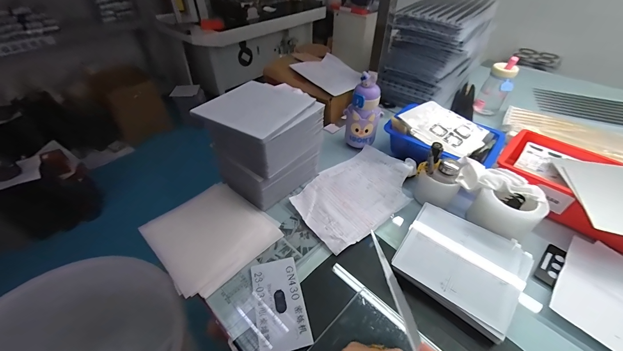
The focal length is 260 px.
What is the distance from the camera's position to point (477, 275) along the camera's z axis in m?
0.450

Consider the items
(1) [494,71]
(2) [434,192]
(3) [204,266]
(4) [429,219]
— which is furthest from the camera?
(1) [494,71]

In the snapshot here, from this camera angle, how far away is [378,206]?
59.2 centimetres

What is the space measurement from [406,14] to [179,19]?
214.4 centimetres

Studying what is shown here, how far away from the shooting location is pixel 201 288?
1.490ft

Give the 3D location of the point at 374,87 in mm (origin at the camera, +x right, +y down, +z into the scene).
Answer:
(160, -221, 665)

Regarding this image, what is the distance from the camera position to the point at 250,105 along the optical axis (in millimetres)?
540

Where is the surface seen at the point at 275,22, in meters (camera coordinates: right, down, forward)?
(-0.326, -1.387, 2.391)

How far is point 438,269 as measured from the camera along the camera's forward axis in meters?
0.457

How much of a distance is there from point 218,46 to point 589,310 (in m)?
2.392

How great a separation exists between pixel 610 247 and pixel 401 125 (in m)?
0.467

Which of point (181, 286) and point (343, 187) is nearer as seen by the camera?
point (181, 286)

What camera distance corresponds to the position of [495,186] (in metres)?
0.528

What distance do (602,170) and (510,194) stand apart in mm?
261

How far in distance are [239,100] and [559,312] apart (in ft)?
2.233

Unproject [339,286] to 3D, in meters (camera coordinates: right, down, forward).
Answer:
(0.049, 0.195, 0.463)

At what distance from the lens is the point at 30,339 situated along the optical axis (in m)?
0.637

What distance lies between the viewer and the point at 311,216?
0.573 meters

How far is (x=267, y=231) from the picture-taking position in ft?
1.782

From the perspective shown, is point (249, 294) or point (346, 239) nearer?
point (249, 294)

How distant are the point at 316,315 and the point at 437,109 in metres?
0.620

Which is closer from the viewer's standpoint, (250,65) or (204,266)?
(204,266)

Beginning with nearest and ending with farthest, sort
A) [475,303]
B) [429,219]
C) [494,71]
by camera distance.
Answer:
[475,303]
[429,219]
[494,71]
